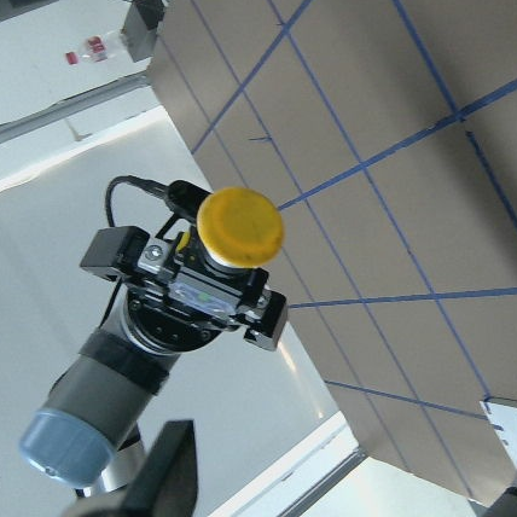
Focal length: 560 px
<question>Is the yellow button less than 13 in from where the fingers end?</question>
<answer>yes</answer>
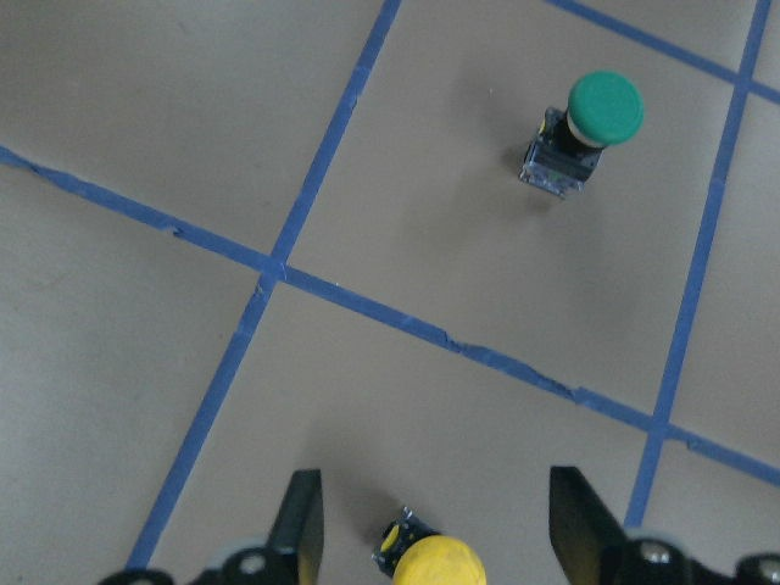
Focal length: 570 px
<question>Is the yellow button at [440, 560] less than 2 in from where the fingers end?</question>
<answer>no</answer>
